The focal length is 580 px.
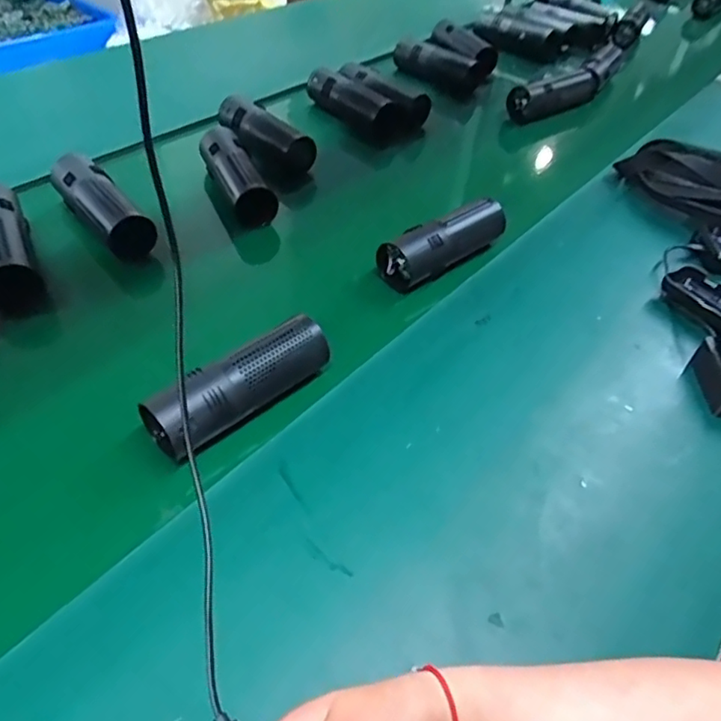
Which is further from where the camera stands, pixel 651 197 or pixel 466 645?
pixel 651 197

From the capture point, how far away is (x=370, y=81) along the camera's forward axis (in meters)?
0.98

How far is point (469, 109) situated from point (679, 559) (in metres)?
0.91

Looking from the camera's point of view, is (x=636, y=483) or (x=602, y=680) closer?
(x=602, y=680)

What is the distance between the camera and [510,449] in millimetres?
495

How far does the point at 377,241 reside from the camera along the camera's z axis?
3.640ft

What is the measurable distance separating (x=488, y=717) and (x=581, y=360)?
35.4cm

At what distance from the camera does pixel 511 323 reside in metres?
0.59

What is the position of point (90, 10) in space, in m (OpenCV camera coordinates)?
(-0.905, -1.173, 1.958)

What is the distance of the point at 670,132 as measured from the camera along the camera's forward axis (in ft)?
3.78

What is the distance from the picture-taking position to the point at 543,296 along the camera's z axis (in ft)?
2.01

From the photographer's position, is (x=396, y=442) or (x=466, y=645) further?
(x=396, y=442)

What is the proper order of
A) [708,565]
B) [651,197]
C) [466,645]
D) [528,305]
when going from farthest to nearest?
[651,197] → [528,305] → [708,565] → [466,645]

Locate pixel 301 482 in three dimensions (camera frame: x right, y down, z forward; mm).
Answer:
(-47, 97, 464)

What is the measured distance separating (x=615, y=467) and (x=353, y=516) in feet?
0.77

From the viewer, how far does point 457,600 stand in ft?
1.34

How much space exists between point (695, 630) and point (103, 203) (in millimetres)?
695

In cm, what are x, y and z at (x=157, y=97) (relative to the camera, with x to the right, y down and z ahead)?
(-77.8, -100.8, 223.6)

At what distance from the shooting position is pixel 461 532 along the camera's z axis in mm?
443

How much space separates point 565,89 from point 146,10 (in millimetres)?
1419

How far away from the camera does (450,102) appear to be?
1.11 metres

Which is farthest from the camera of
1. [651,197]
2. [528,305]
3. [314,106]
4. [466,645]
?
[314,106]

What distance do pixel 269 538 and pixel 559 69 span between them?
1266 millimetres
